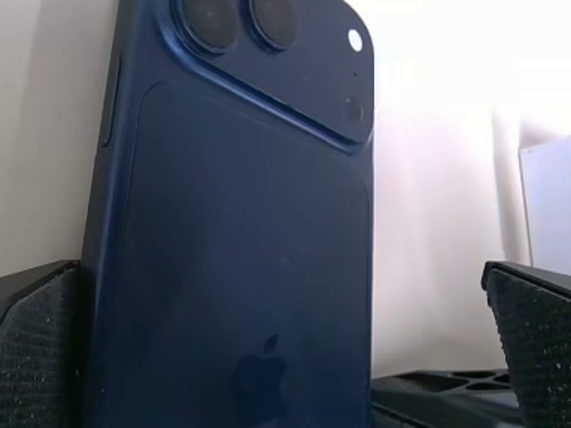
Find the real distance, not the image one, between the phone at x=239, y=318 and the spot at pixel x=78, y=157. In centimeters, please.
4.2 cm

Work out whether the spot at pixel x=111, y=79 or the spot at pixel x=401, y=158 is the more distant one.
The spot at pixel x=401, y=158

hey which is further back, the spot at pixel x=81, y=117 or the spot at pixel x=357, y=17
The spot at pixel x=357, y=17

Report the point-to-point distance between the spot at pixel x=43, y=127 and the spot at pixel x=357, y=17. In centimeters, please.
9.3 cm

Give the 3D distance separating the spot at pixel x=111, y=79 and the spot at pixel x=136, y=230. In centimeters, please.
2.9 cm

